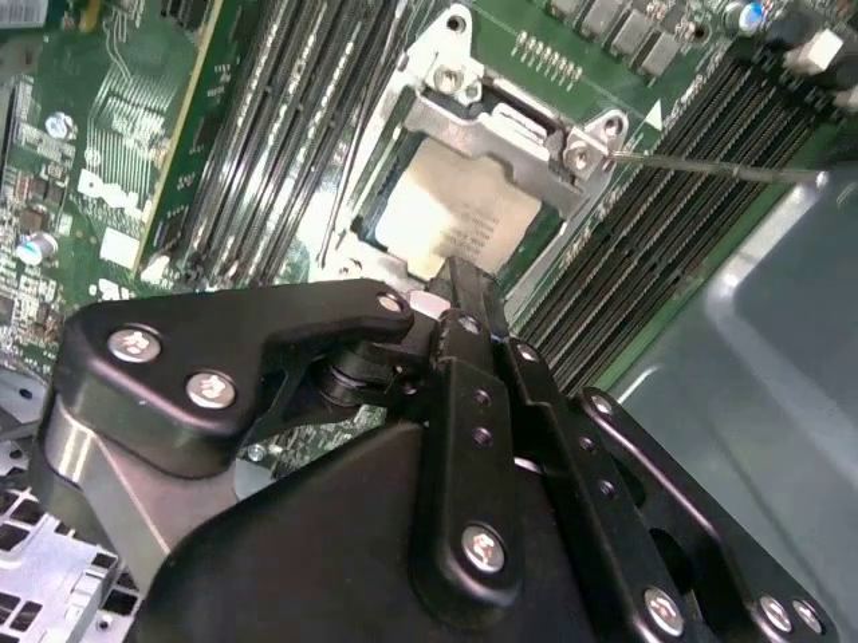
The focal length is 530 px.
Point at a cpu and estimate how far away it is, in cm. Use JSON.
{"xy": [451, 209], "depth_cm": 16.9}
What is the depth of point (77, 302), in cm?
19.6
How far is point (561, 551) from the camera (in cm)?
7.8
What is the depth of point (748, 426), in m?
0.151
